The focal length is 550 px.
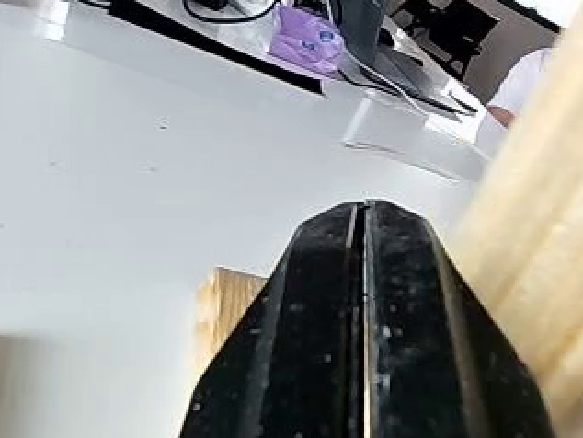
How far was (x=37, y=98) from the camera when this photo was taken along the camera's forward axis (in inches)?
17.53

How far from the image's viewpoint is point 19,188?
13.84 inches

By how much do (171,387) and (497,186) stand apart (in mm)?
223

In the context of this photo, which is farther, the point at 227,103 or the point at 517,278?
the point at 227,103

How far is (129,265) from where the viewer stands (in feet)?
1.103

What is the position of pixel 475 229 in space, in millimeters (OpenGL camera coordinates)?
(33, -2, -99)

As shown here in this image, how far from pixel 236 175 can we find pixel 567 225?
40.6 cm

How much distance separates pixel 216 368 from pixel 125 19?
68.1 cm

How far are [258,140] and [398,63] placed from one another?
2.317 feet

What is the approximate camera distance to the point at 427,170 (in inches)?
27.81

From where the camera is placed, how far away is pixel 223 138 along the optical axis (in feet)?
1.713

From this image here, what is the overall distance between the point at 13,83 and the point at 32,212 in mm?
162

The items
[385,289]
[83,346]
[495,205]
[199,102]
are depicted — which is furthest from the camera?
[199,102]

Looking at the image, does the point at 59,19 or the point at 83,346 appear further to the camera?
the point at 59,19

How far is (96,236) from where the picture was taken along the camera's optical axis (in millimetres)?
344

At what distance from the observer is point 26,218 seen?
1.097 ft

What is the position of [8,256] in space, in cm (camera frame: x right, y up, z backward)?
(-14.3, -1.8, -30.6)

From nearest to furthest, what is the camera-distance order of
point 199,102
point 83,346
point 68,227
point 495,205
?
1. point 495,205
2. point 83,346
3. point 68,227
4. point 199,102

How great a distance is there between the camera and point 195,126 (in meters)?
0.522

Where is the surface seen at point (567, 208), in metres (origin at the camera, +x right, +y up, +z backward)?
(0.042, 0.001, -0.080)

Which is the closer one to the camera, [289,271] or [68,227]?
[289,271]

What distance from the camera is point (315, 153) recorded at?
588 millimetres
